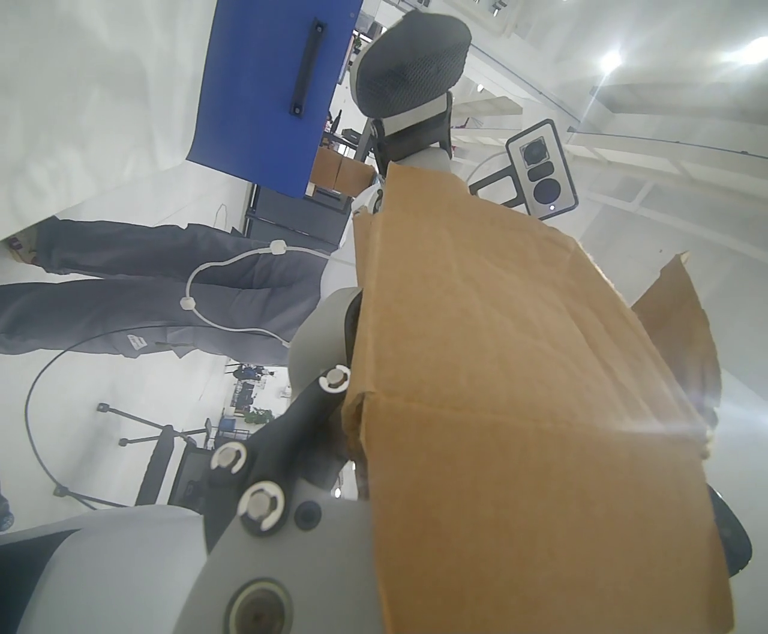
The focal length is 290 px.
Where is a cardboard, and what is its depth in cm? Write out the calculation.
Location: (342, 175)
Edges: (336, 190), (348, 158)
Span in the image = √((348 - 336)² + (190 - 158)²) = 34 px
True span ≈ 7.7 cm
Distance = focal length × true span / span in the image = 290 × 7.7 / 34 = 65.7 cm
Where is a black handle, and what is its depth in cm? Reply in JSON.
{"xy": [318, 29], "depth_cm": 41.9}
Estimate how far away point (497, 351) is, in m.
0.071
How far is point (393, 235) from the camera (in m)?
0.098
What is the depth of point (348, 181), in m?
0.694
